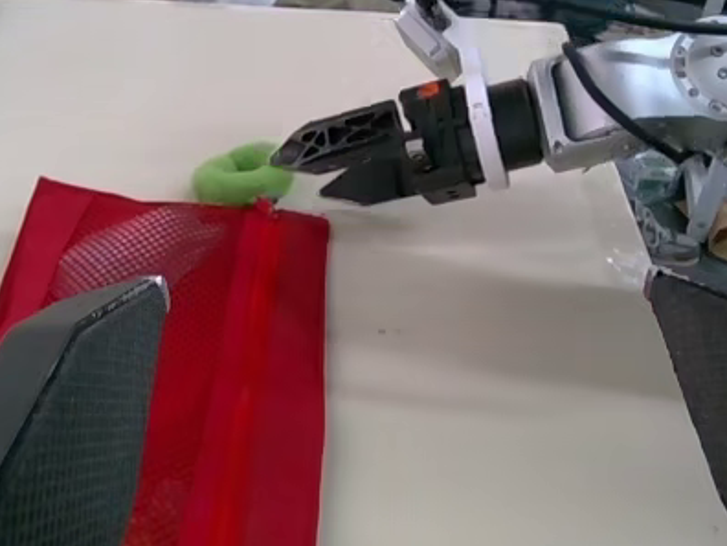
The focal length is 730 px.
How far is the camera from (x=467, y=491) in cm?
30.4

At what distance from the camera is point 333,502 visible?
0.297m

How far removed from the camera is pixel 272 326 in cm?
35.5

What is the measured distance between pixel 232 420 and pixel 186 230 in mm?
130

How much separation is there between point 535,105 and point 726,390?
0.925 feet

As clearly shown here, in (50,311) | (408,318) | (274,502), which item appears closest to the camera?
(50,311)

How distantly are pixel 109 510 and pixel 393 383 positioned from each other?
0.270 metres

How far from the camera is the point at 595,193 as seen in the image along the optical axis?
46.2cm

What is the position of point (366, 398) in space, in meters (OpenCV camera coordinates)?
(0.001, 0.058, 0.337)

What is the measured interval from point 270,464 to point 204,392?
0.162ft

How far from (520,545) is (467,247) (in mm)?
179

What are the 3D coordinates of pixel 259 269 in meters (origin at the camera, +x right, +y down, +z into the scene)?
(-0.056, -0.002, 0.385)

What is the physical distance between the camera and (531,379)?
1.151ft

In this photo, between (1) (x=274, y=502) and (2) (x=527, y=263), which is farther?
(2) (x=527, y=263)

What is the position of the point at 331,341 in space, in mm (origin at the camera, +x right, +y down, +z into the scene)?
(-16, 34, 362)

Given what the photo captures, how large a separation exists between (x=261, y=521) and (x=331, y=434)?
0.056m

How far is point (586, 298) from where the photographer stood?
39.3cm

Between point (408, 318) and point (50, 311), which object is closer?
point (50, 311)

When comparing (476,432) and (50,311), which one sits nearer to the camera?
(50,311)

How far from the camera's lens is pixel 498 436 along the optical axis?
1.068ft

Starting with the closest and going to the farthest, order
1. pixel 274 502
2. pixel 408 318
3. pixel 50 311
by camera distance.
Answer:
pixel 50 311 → pixel 274 502 → pixel 408 318

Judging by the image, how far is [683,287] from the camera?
96 millimetres

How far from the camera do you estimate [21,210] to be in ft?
1.393
